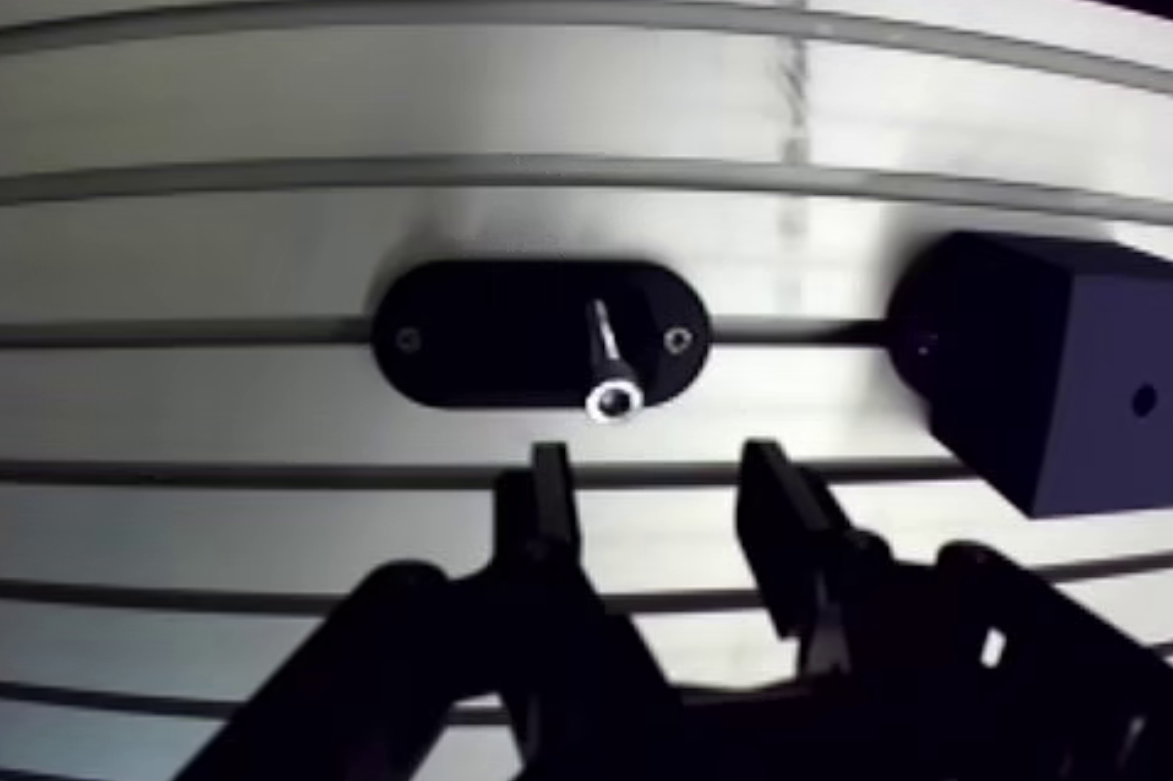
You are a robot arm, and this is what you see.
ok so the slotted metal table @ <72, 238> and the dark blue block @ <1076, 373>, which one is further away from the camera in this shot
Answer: The slotted metal table is the farther one.
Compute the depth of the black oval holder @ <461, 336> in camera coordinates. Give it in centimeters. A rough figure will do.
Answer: The depth is 28 centimeters.
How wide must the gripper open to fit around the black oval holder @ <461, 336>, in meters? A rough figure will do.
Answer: 0.04 meters, roughly.
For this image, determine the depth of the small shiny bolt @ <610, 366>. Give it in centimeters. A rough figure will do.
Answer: It's 25 centimeters away.
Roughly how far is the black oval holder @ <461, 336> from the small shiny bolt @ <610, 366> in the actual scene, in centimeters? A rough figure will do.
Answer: About 5 centimeters, straight-line.
